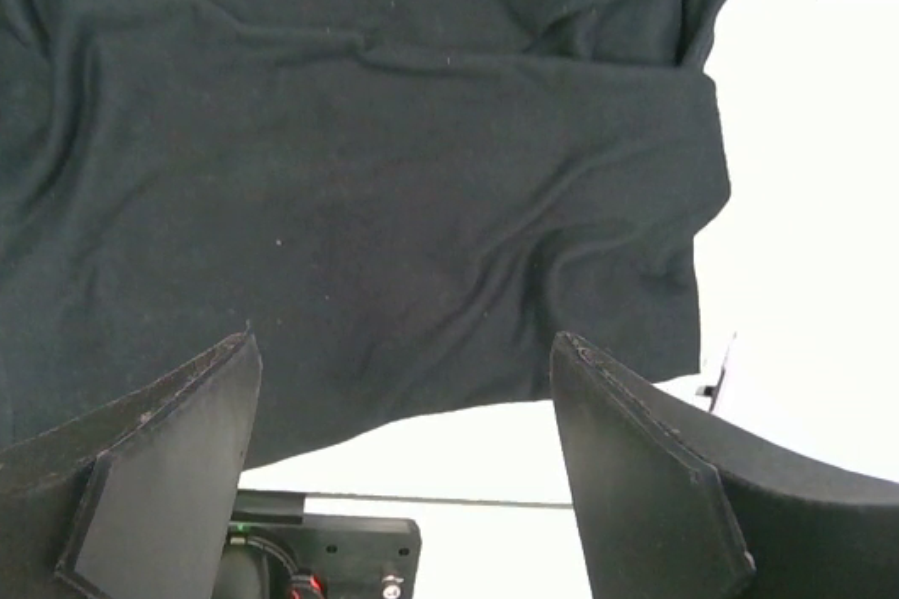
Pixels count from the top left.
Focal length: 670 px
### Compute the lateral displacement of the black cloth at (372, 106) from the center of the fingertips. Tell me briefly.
1.5 cm left.

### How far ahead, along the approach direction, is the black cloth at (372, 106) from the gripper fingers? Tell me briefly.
Approx. 14.8 cm.

